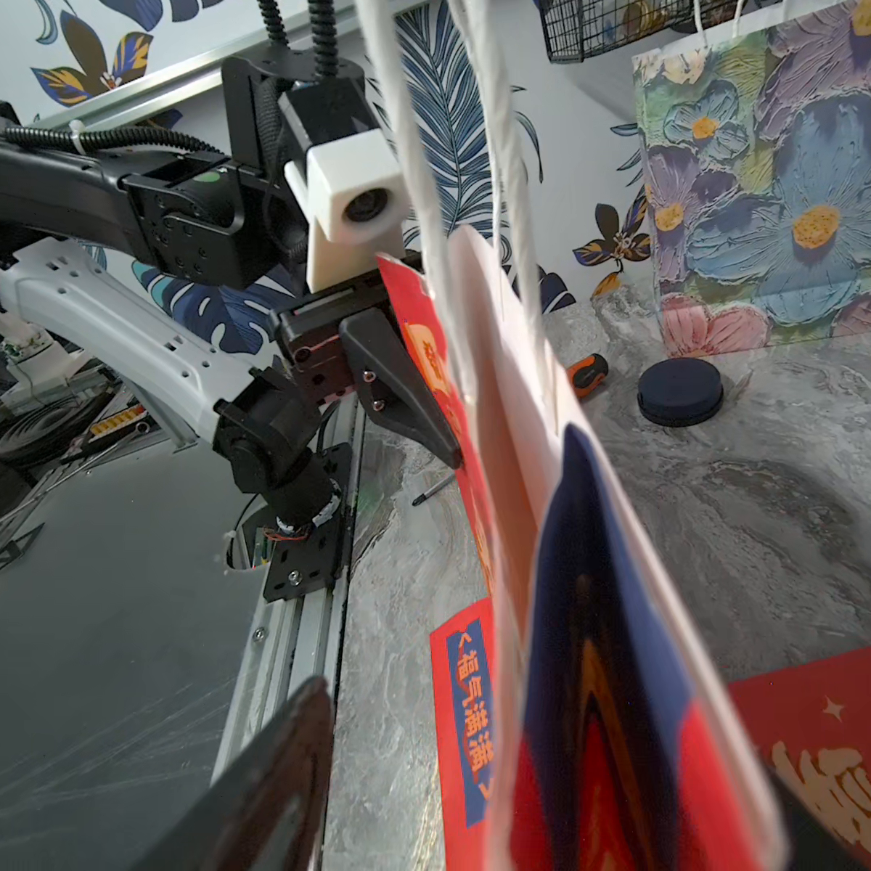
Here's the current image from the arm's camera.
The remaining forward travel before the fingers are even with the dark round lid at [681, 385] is 38.9 centimeters.
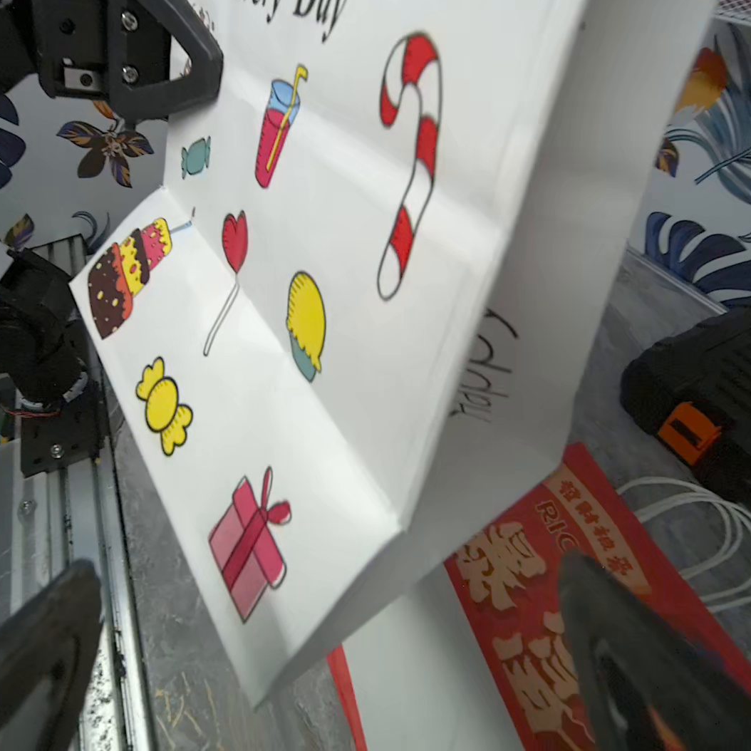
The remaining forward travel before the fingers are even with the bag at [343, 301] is 6.1 centimeters.
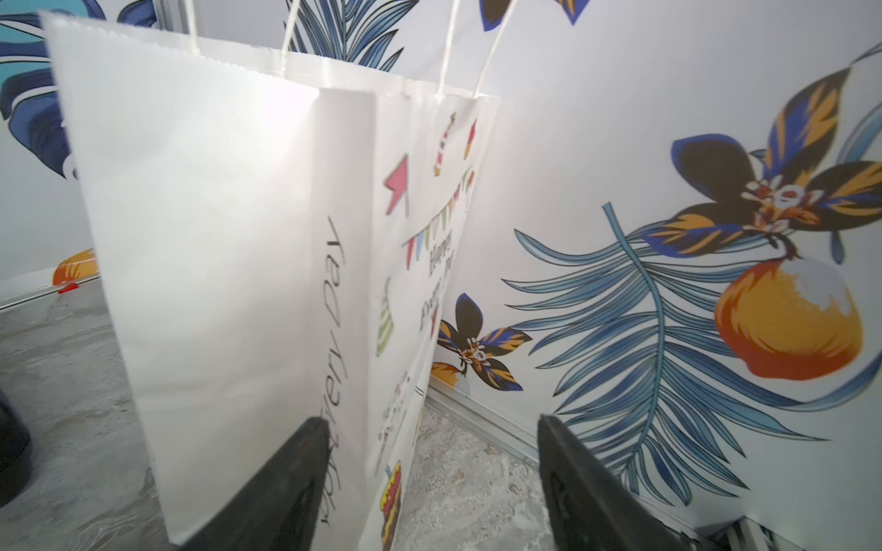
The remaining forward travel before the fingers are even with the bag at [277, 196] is 4.8 centimeters.
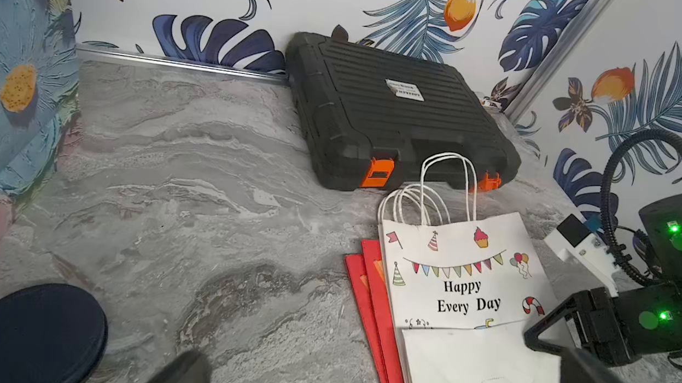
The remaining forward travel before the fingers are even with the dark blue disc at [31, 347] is 10.8 centimeters.
